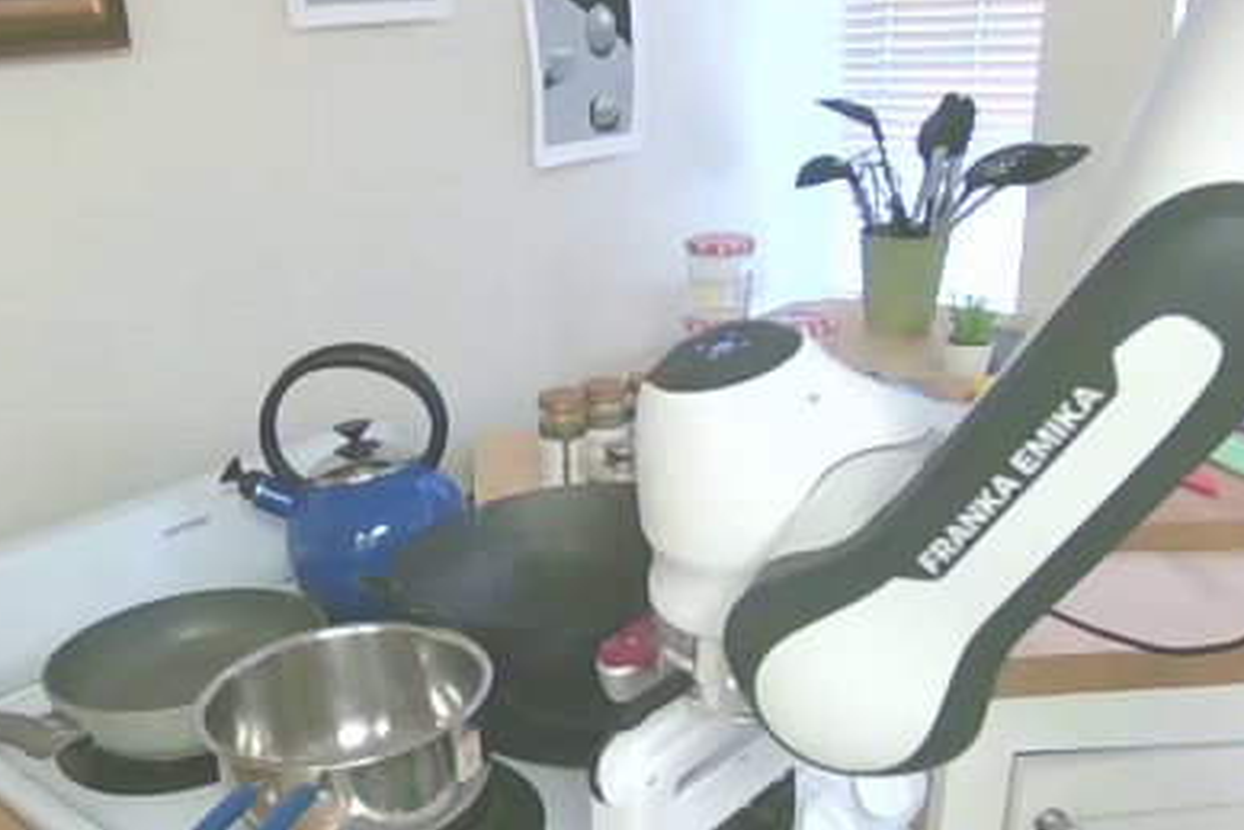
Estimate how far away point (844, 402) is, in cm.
52.7
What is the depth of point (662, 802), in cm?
61.7
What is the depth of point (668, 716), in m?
0.619
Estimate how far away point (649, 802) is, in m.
0.610
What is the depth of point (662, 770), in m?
0.606
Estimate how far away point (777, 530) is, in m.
0.554
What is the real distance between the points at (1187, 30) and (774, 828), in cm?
45.7
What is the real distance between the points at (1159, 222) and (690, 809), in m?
0.367
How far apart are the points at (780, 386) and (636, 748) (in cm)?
19.1
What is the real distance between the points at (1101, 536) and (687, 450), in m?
0.183
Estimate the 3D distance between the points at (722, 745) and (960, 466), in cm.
26.3
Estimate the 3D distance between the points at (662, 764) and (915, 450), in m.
0.193
